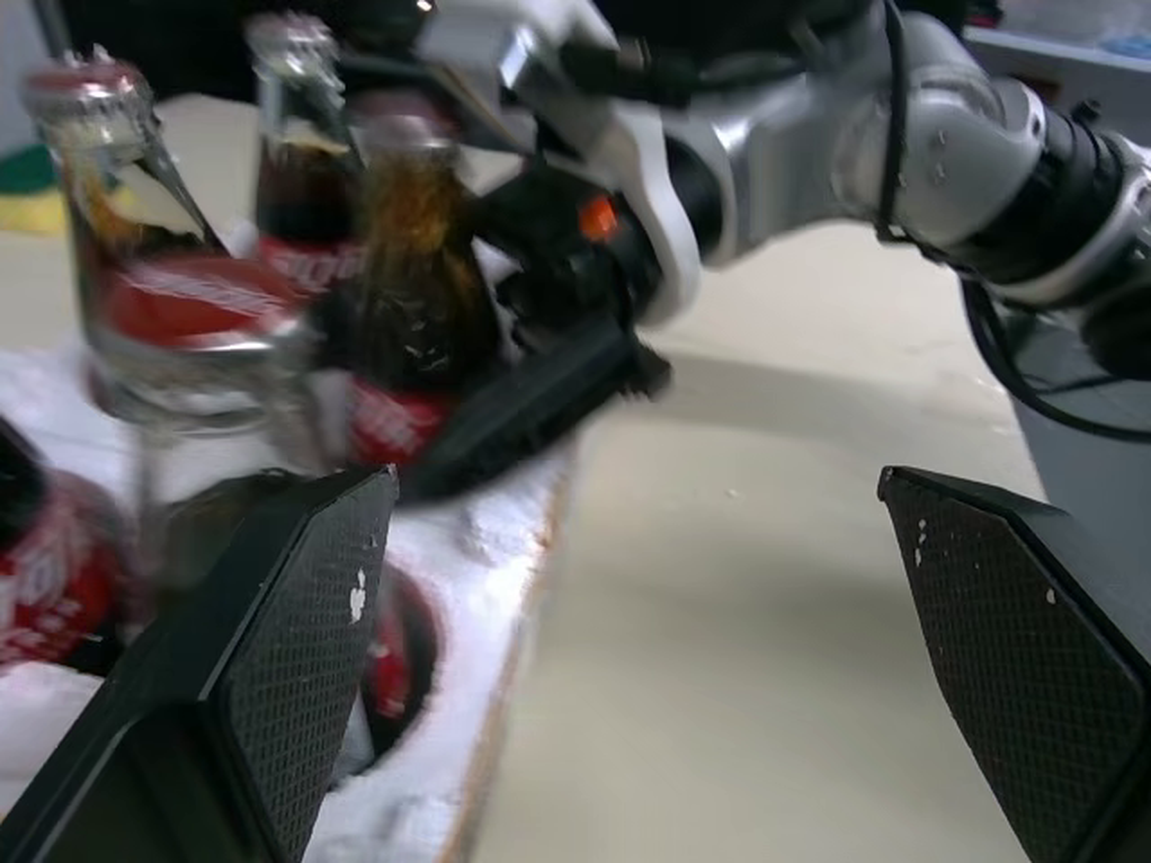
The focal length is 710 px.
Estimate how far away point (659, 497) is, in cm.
33.9
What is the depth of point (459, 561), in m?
0.178
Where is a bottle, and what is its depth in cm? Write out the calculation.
Position in the image: (425, 337)
Edge pixels: (356, 280), (482, 277)
Apparent size = √((482 − 356)² + (280 − 277)²) = 126 px
Real size ≈ 3.3 cm
Depth = focal length × real size / apparent size = 710 × 3.3 / 126 = 18.6 cm
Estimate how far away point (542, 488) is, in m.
0.195
